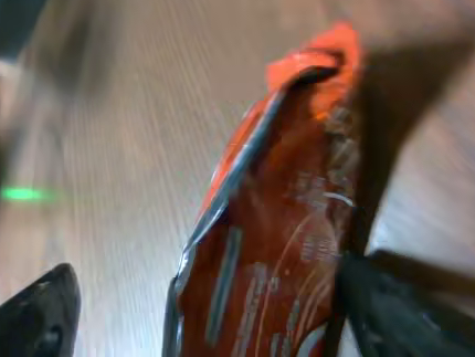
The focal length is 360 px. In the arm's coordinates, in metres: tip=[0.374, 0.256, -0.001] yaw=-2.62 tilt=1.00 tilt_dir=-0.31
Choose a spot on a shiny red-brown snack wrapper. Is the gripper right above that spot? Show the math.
Shiny red-brown snack wrapper: at (251, 289)
Spot straight below the gripper: (257, 283)
Offset right in the image ≈ 0.019 m
Offset up in the image ≈ 0.002 m
Image right, in the arm's axes = (cos(yaw), sin(yaw)) = (cos(-2.62), sin(-2.62)) = (-0.867, -0.498)
Image up, in the arm's axes = (-sin(yaw), cos(yaw)) = (0.498, -0.867)
Move = offset right · image right + offset up · image up = 0.019 · (-0.867, -0.498) + 0.002 · (0.498, -0.867) = (-0.015, -0.011) m
New position = tip + move = (0.374, 0.256) + (-0.015, -0.011) = (0.359, 0.245) m
Distance to move = √((-0.015)² + (-0.011)²) = 0.019 m
Lined up (within 0.02 m)? 0.019 < 0.02, so yes
